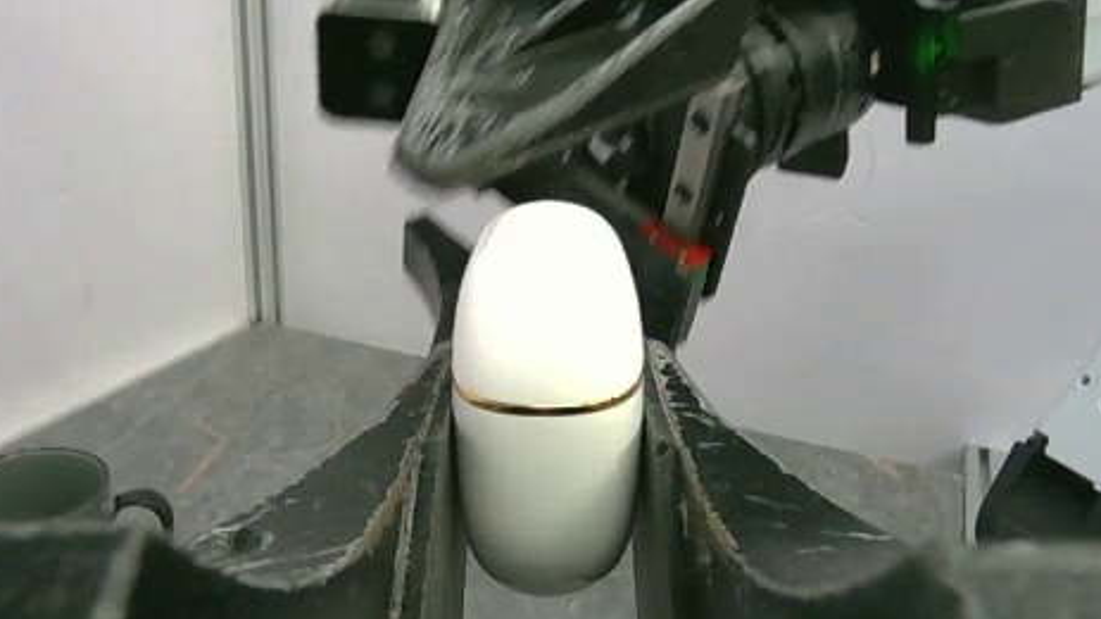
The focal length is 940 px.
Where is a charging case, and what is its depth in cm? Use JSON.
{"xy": [545, 398], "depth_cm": 9.9}
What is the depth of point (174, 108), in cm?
88.4
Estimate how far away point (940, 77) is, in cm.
29.2
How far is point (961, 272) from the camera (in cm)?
75.6
